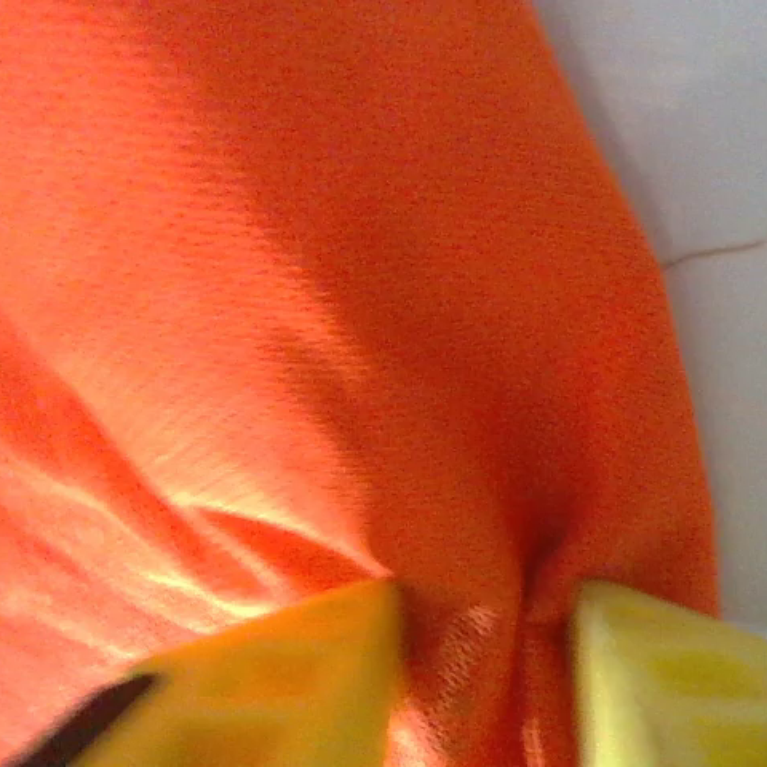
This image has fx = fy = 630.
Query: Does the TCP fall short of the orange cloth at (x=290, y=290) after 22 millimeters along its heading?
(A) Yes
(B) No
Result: B
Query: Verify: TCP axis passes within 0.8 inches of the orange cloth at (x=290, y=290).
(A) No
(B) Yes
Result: A
